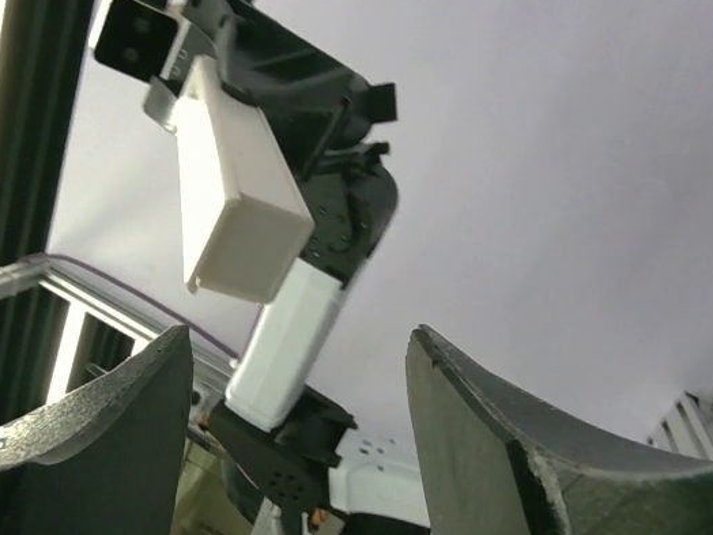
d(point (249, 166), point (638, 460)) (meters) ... 0.120
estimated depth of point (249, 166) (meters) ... 0.159
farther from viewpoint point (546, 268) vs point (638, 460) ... point (546, 268)
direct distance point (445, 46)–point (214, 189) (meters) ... 0.621
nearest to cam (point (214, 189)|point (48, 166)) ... point (214, 189)
